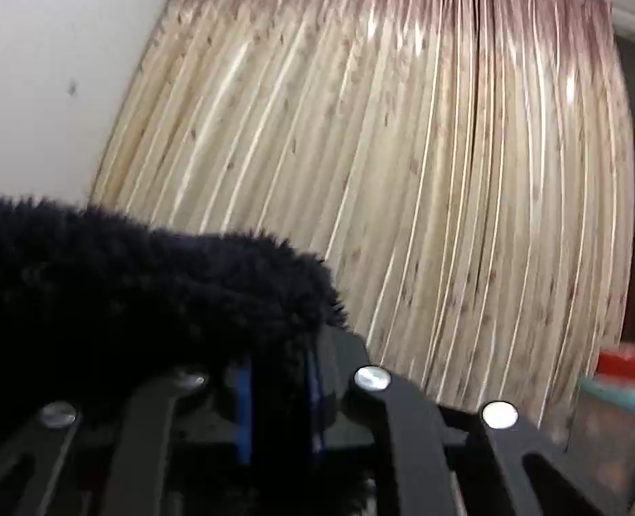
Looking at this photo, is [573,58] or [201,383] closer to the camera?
[201,383]

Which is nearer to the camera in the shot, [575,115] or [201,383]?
[201,383]

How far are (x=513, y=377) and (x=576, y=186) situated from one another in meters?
0.714

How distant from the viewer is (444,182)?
1361 millimetres

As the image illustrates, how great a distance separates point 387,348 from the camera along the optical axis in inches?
53.28

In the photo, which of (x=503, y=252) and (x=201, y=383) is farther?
(x=503, y=252)

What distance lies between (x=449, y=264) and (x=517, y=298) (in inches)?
10.87

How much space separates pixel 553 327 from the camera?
1.290 metres

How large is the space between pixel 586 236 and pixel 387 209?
0.758m

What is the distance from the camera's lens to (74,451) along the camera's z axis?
63 millimetres

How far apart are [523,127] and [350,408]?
1543 mm

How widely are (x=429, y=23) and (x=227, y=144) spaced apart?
93.6cm

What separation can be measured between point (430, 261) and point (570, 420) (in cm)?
79.8

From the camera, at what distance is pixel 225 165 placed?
1438mm

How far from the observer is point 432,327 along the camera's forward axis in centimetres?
134.3

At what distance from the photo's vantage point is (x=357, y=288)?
137.5 cm

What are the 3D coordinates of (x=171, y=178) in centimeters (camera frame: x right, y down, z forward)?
(-53.9, -28.9, 146.2)

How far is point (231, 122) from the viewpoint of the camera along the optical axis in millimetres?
1460

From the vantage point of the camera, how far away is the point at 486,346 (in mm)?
1322

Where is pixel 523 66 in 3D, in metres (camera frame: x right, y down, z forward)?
(0.828, -0.711, 1.360)

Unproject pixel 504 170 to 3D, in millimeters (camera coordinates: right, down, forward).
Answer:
(661, -287, 1338)
